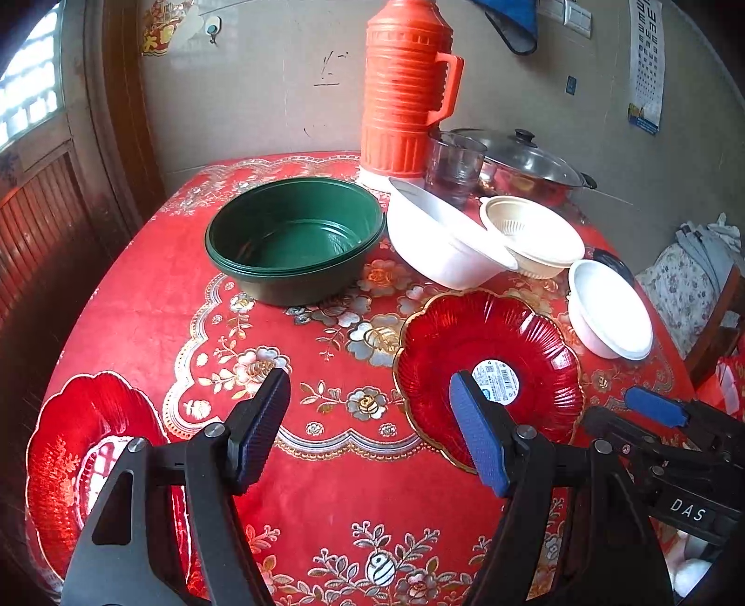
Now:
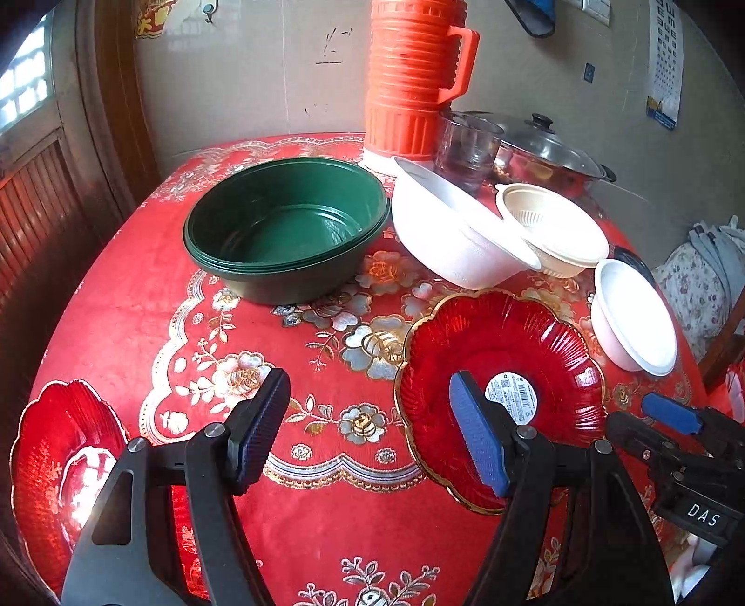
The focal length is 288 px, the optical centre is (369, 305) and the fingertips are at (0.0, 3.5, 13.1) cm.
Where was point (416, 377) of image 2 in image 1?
[411, 363]
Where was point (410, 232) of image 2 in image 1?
[403, 243]
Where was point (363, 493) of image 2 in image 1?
[369, 463]
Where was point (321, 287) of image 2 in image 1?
[327, 291]
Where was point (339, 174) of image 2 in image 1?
[339, 192]
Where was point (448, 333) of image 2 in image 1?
[438, 327]
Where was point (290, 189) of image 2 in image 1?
[294, 206]
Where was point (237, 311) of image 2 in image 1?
[253, 312]
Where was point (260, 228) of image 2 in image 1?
[270, 240]
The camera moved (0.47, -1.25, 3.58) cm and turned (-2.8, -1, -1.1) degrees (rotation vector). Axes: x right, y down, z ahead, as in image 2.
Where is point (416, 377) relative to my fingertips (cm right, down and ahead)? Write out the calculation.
Same point in image 1: (411, 363)
Lens distortion: small
Without the rotation = (411, 363) rotated by (2.8, 1, 1.1) degrees = (415, 349)
Shift in y = 349 − 377 = -28 px
Pixels from centre = 349 − 305 = 44 px
Depth = (focal length × move down − pixels from centre × move ahead) ÷ shift = (288 × (-1.25) − 44 × 3.58) ÷ (-28) = (-360 − 157.52) ÷ (-28) = -517.52 ÷ (-28) = 18.5 cm
Right of the camera ≈ 3.1 cm
Down from the camera ≈ 4.8 cm
Offset = (right, down, depth) − fingertips = (3.1, 4.8, 18.5) − (0.0, 3.5, 13.1) = (3.1, 1.3, 5.4) cm
Would closing now pinch that exact spot? no
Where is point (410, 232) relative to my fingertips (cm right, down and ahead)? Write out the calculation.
Same point in image 1: (403, 243)
Lens distortion: small
Without the rotation = (403, 243) rotated by (2.8, 1, 1.1) degrees = (410, 229)
Shift in y = 229 − 232 = -3 px, too small to triangulate
Depth ≈ 19.3 cm
Right of the camera = (x − centre x) × depth ÷ focal length = (410 − 369) × 19.3 ÷ 288 = 2.7 cm
Down from the camera = (y − centre y) × depth ÷ focal length = (232 − 305) × 19.3 ÷ 288 = -4.9 cm
Offset = (right, down, depth) − fingertips = (2.7, -4.9, 19.3) − (0.0, 3.5, 13.1) = (2.7, -8.4, 6.2) cm
Would closing now pinch that exact spot? no
